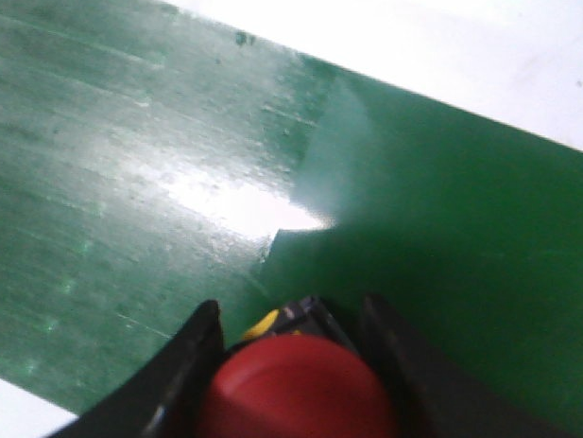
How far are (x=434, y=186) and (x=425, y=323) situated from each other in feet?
0.15

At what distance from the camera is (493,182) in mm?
153

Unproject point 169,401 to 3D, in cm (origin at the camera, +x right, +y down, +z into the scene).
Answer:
(-1.9, 2.9, 7.4)

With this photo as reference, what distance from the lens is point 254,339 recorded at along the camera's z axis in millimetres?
143

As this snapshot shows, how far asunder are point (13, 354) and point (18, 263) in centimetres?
3.1

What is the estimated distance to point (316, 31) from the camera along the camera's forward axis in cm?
23.5

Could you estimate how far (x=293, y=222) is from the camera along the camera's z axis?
0.16 meters

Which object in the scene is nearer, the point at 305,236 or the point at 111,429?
the point at 111,429

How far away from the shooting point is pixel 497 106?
0.23m

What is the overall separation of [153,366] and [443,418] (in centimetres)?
5.0

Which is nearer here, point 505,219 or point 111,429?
point 111,429

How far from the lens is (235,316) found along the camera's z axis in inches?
6.19

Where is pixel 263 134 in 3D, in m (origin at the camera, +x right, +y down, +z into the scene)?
(-0.010, -0.029, 0.161)

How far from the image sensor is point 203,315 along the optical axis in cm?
10.6

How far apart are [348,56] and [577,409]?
176 millimetres

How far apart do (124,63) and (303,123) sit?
6.9 cm

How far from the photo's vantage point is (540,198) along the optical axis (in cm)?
15.1

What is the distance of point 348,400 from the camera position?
0.281ft

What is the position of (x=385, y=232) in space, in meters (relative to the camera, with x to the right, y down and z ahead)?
(0.031, 0.004, 0.155)

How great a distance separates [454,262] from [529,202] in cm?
3.1

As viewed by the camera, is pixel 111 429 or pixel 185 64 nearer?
pixel 111 429
